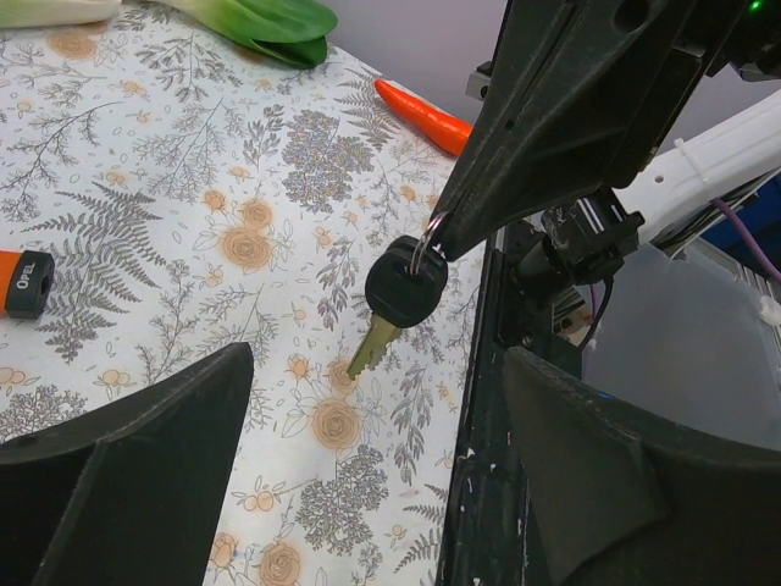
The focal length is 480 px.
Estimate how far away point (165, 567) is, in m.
0.09
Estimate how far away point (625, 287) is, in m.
0.65
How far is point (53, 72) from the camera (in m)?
0.43
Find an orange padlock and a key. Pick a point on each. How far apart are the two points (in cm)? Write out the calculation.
Orange padlock: pixel (26, 271), depth ≈ 31.1 cm
Key: pixel (403, 298), depth ≈ 14.2 cm
Offset in the image plane ≈ 24.0 cm
Depth offset = 31.1 − 14.2 = 16.9 cm
Total distance = √(offset in the image plane² + depth offset²) = √(24.0² + 16.9²) = 29.4 cm
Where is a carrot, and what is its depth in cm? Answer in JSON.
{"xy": [448, 133], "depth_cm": 60.5}
